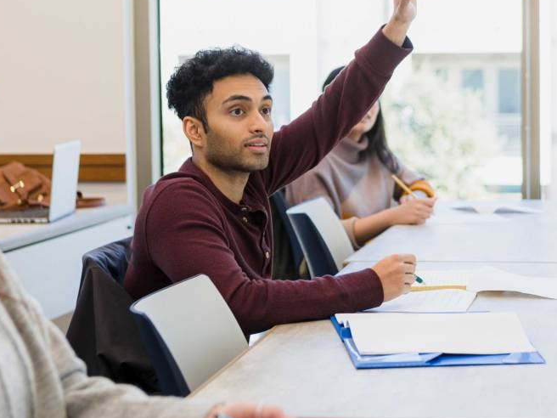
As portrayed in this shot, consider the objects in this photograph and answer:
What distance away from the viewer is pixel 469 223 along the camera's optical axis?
138 inches

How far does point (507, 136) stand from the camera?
411 cm

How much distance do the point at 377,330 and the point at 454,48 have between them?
2477 mm

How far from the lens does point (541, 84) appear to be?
4.05 m

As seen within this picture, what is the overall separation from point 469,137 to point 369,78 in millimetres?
1609

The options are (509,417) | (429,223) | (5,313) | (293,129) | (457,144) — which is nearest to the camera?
(5,313)

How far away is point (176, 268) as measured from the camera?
209cm

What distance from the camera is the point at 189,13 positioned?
175 inches

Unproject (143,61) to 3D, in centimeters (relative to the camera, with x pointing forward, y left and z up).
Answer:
(437, 56, 61)

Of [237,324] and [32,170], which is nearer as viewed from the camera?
[237,324]

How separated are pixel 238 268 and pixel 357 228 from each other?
1.48m

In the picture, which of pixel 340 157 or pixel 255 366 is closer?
pixel 255 366

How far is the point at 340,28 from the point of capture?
424cm

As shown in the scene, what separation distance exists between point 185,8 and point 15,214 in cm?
126

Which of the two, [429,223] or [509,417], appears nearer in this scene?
[509,417]

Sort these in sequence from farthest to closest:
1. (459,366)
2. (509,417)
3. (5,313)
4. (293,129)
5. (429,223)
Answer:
(429,223)
(293,129)
(459,366)
(509,417)
(5,313)

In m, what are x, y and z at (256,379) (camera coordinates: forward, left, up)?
(1.64, 0.03, -0.27)

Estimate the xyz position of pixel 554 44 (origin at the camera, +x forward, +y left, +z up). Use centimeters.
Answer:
(404, -110, 65)

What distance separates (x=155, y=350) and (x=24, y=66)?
2.92 meters

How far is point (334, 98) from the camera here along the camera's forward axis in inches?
107

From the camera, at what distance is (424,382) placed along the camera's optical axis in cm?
158

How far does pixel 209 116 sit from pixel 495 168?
79.0 inches

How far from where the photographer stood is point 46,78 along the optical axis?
14.3 ft
